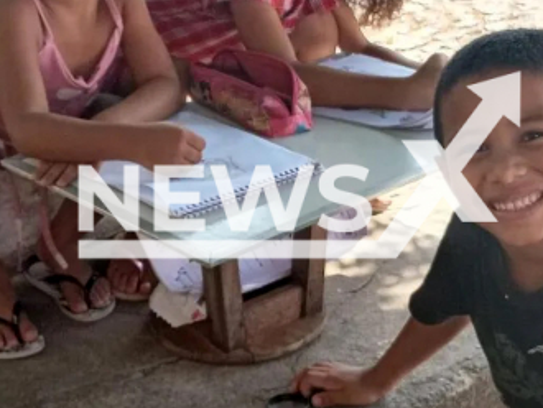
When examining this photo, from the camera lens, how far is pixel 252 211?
6.28 feet

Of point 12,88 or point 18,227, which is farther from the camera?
point 18,227

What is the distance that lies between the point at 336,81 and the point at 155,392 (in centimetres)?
75

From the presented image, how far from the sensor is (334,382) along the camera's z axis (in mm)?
2161

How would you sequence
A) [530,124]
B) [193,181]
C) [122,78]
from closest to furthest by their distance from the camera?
[530,124]
[193,181]
[122,78]

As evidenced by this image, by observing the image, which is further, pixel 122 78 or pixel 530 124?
pixel 122 78

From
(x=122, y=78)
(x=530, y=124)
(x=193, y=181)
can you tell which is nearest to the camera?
(x=530, y=124)

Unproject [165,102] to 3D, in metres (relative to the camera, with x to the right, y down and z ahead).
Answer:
(-0.22, -0.21, 2.36)

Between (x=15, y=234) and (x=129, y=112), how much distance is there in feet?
2.03

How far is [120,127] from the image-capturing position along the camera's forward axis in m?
2.08

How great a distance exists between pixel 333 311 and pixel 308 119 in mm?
474

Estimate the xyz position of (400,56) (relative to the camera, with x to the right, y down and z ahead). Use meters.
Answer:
(0.32, -0.37, 2.82)

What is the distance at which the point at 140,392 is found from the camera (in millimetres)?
2257

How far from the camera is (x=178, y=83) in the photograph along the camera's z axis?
7.98ft

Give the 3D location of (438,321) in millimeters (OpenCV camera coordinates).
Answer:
(285, 200, 1936)

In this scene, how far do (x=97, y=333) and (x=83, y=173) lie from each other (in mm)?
539

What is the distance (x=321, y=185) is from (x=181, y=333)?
0.55 m

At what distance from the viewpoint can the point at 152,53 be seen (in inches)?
97.0

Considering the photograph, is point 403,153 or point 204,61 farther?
point 204,61

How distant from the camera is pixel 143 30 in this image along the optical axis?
8.13 feet

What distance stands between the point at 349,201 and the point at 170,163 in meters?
0.33

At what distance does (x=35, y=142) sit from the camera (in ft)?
6.93

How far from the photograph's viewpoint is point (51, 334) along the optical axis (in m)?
2.49
